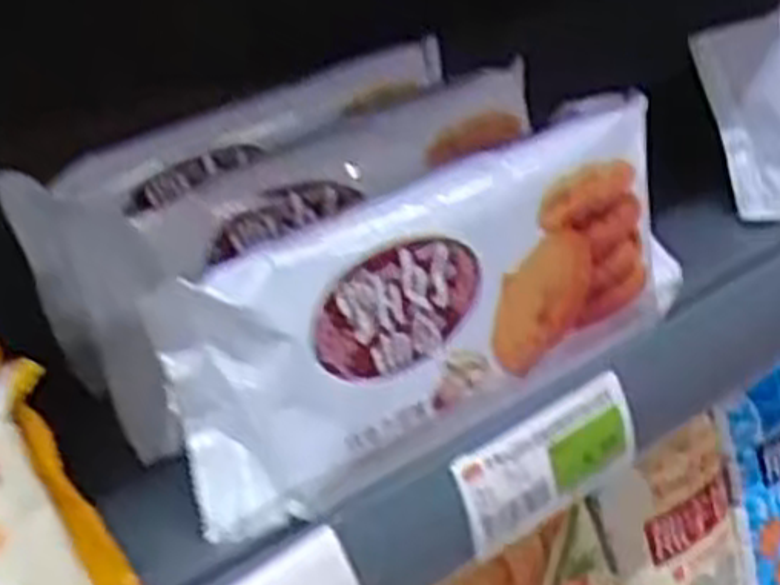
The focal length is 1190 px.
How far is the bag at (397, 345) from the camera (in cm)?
41.9
